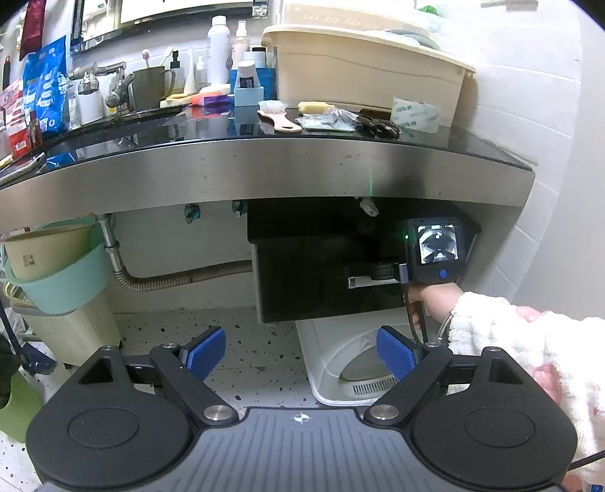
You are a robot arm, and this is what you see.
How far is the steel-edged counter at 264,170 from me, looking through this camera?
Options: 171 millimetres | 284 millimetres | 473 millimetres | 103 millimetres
284 millimetres
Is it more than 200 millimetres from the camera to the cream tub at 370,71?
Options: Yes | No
Yes
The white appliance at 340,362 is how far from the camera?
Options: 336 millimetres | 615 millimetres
615 millimetres
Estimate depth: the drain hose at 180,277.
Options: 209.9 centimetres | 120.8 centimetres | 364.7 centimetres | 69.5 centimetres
69.5 centimetres
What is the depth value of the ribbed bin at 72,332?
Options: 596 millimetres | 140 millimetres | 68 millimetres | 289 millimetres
596 millimetres
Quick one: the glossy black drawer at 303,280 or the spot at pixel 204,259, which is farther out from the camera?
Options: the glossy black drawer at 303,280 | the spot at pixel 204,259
the spot at pixel 204,259
